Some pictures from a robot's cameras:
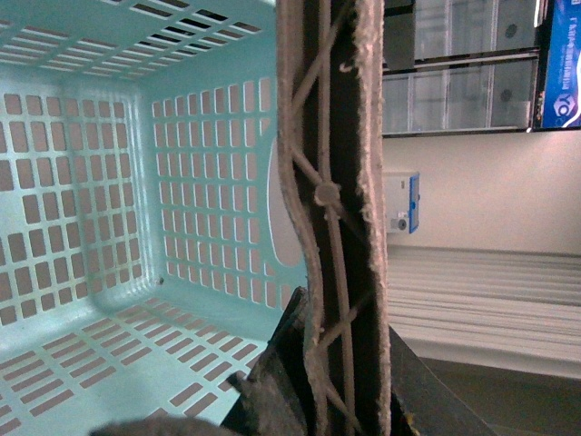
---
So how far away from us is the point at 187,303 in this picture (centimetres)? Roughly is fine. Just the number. 36
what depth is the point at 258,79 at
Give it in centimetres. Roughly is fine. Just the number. 27
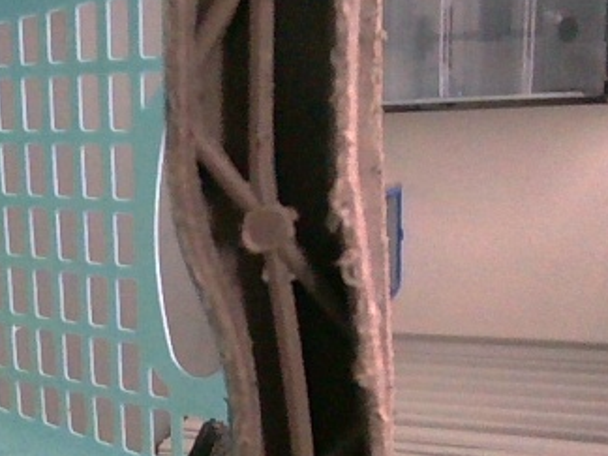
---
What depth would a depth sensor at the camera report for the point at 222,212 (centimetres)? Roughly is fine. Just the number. 7
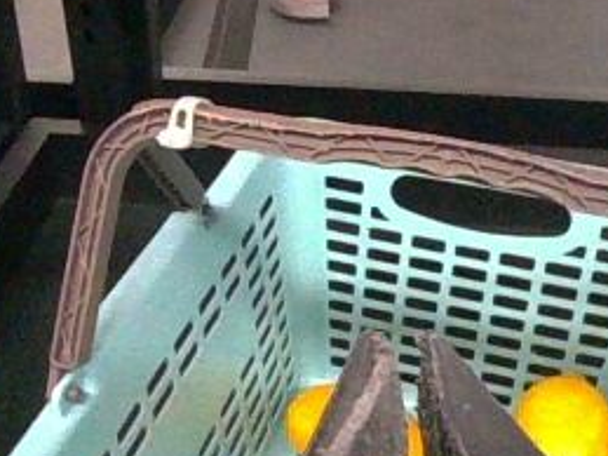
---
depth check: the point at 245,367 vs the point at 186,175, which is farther point at 245,367
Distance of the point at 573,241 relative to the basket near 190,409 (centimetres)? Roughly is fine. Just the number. 24
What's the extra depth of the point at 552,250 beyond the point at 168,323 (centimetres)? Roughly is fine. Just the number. 11
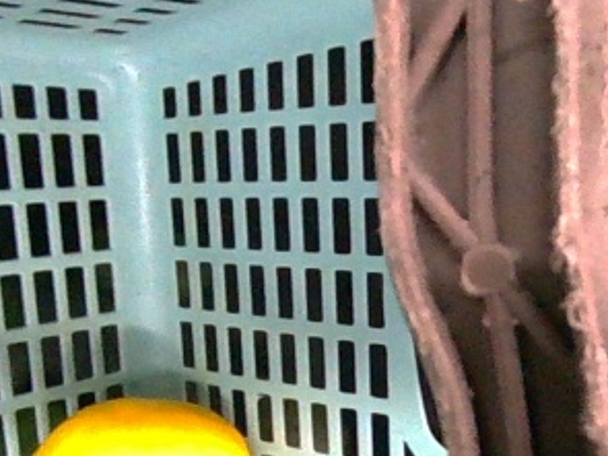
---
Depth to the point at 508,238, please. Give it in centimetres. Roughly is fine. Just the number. 7
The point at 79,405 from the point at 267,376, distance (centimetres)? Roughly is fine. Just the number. 8
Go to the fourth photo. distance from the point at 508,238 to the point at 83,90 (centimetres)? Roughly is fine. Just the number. 31
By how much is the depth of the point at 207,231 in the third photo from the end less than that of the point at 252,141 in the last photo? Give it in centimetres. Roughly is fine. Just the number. 25
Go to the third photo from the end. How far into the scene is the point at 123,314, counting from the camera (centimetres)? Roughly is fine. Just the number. 30
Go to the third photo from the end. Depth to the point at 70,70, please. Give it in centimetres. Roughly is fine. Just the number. 30
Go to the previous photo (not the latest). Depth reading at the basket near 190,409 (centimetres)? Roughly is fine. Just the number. 49
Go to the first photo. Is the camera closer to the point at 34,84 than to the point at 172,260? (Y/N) Y
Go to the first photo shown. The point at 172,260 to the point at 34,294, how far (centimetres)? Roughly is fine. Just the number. 12
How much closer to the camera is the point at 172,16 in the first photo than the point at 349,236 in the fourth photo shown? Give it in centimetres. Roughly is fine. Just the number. 9
